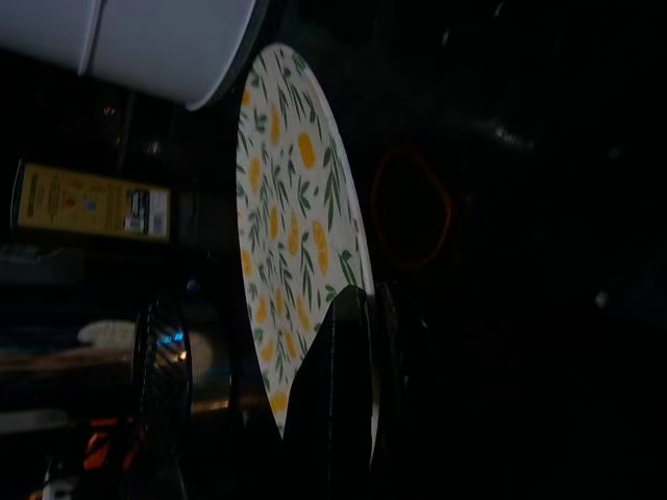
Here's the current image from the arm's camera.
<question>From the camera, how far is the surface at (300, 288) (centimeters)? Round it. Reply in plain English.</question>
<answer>From where the picture was taken, the surface at (300, 288) is about 19 cm away.</answer>
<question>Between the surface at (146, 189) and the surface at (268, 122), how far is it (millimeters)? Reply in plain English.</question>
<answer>The surface at (146, 189) lies at a distance from the surface at (268, 122) of about 317 mm.</answer>
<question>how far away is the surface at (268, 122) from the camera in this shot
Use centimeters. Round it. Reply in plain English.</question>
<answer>The camera sees the surface at (268, 122) at a depth of 20 cm.</answer>
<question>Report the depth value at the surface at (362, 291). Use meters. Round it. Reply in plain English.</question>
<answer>The surface at (362, 291) appears at a camera distance of 0.10 m.</answer>
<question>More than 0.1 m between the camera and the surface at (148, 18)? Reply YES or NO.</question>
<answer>YES</answer>
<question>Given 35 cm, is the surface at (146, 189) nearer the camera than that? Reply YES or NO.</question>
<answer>NO</answer>
